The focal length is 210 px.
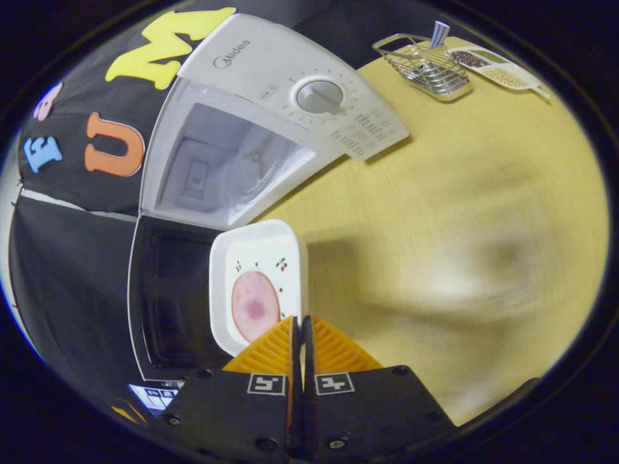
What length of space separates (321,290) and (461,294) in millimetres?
179

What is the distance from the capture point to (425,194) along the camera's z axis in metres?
0.19

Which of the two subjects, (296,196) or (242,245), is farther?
(296,196)

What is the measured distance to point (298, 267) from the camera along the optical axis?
14.7 centimetres

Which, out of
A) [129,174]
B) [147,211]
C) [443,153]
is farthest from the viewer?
[129,174]

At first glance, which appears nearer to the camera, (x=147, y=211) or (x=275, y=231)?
(x=275, y=231)

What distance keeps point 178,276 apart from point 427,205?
1.310ft

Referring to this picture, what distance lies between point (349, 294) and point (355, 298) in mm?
11

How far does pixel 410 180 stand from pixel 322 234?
5.62 inches

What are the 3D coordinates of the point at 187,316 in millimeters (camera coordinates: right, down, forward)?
(-209, 166, 288)

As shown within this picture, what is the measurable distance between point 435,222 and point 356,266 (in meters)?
0.11

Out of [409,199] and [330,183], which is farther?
[330,183]

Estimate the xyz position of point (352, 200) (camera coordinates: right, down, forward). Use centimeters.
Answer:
(5.4, -4.6, 25.6)

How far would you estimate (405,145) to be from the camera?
0.673 ft

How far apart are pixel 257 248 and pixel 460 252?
0.20 m

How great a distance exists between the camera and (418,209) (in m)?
0.19

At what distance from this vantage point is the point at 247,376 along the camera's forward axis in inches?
2.44

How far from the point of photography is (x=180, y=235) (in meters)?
0.35

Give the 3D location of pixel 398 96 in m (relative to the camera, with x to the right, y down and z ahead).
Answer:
(0.127, -0.210, 0.207)

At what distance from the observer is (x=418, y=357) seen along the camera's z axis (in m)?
0.15

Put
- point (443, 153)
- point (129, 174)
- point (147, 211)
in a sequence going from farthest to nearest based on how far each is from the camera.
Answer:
1. point (129, 174)
2. point (147, 211)
3. point (443, 153)

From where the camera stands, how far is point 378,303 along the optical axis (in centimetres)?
20.6

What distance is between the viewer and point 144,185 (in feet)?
0.71
